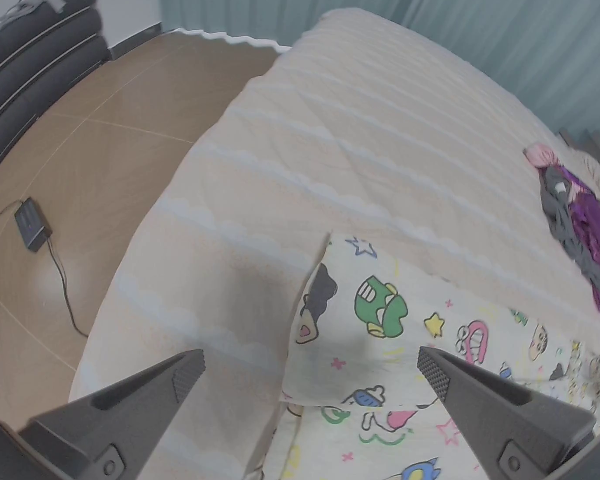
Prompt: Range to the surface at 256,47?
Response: 119 centimeters

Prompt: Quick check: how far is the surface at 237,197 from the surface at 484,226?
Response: 29 centimeters

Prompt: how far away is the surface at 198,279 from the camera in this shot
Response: 16 centimeters

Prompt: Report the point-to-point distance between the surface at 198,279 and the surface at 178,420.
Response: 10 centimeters

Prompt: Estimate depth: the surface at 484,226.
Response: 24 centimeters

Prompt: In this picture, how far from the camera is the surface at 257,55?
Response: 113 centimeters

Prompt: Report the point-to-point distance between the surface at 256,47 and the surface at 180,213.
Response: 160 centimeters

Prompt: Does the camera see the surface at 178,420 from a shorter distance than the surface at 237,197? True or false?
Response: true

